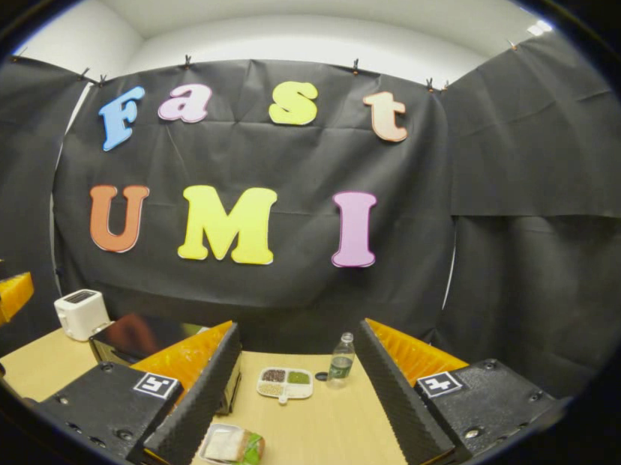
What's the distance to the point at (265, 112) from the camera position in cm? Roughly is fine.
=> Around 82 centimetres.
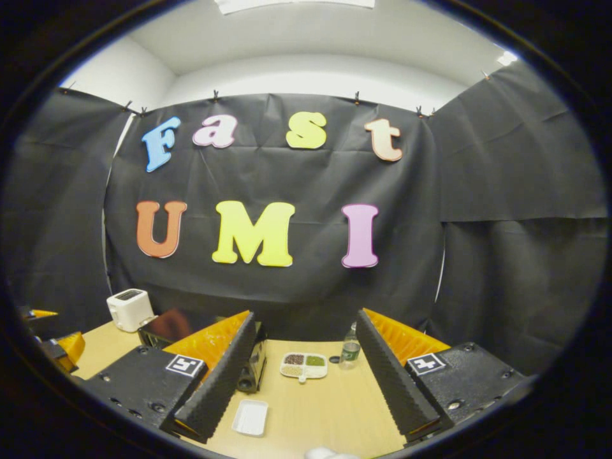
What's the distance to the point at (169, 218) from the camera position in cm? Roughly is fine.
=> Around 78 centimetres.
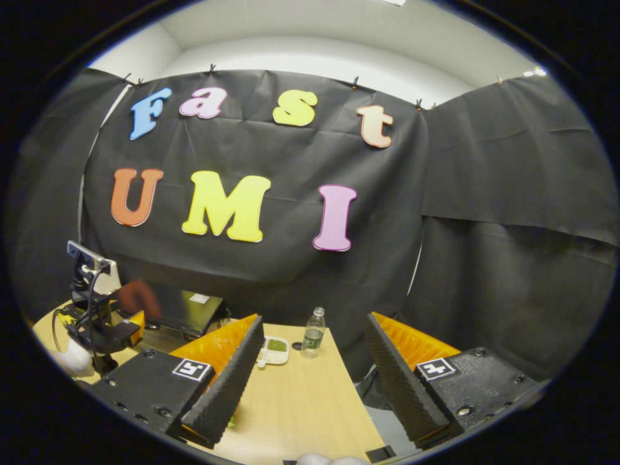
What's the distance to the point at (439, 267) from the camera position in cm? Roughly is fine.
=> Around 75 centimetres.
